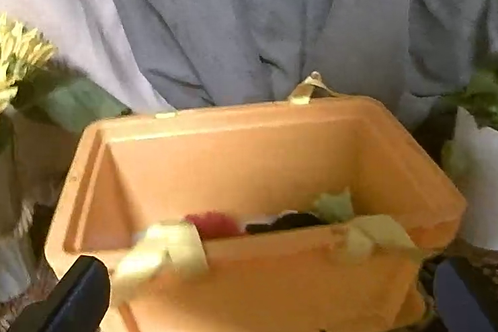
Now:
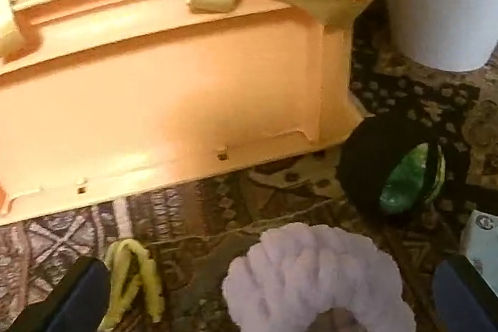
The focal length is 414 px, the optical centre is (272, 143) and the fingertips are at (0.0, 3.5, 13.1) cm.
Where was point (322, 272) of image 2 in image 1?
out of view
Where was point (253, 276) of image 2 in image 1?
out of view
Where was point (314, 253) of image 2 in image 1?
out of view
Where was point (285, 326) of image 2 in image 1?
out of view
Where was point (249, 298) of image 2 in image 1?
out of view
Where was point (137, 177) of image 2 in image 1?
out of view
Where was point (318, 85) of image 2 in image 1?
[400, 292]
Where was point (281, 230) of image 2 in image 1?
out of view
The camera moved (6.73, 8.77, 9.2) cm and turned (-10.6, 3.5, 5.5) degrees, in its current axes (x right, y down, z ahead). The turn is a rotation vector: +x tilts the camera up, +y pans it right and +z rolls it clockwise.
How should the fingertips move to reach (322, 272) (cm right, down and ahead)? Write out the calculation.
In image 1: out of view, so can't triangulate
Depth by eye ≈ 14.0 cm
Right of the camera ≈ 1.8 cm
Down from the camera ≈ 4.6 cm
From the fingertips = (right, down, depth) - fingertips = (1.8, 4.6, 14.0) - (0.0, 3.5, 13.1) = (1.8, 1.1, 0.9) cm
Between the fingers? maybe
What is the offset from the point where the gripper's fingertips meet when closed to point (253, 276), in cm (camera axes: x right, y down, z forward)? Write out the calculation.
In image 1: out of view, so can't triangulate
Depth by eye ≈ 16.4 cm
Right of the camera ≈ -0.8 cm
Down from the camera ≈ 5.5 cm
From the fingertips = (right, down, depth) - fingertips = (-0.8, 5.5, 16.4) - (0.0, 3.5, 13.1) = (-0.8, 2.0, 3.3) cm
Between the fingers? no
